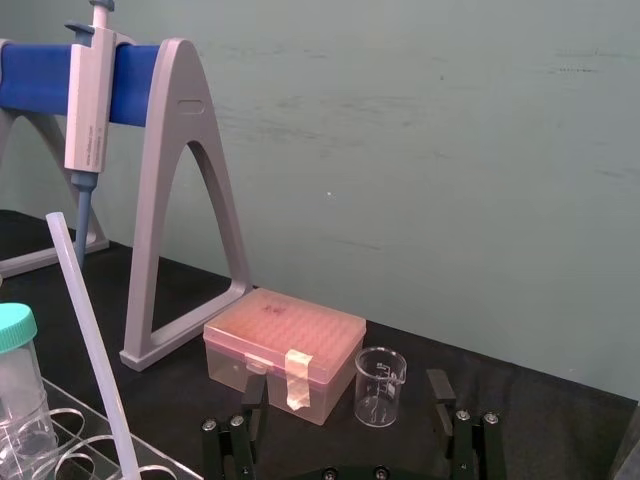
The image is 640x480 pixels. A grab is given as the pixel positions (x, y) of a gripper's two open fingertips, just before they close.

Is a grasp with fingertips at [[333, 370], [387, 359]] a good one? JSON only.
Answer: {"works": false, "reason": "slips"}

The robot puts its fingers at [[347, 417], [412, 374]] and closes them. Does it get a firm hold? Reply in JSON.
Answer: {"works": true}

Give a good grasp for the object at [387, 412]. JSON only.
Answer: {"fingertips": [[348, 399], [407, 386]]}

